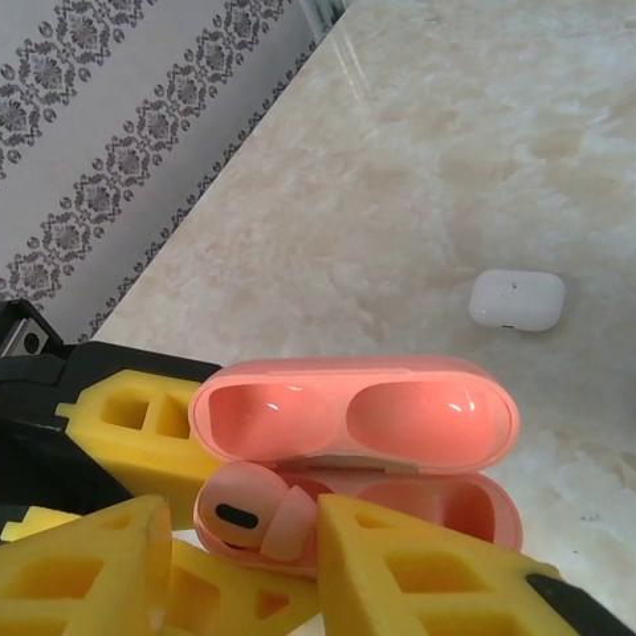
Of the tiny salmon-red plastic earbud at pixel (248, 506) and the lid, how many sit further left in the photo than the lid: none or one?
One

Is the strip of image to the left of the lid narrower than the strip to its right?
No

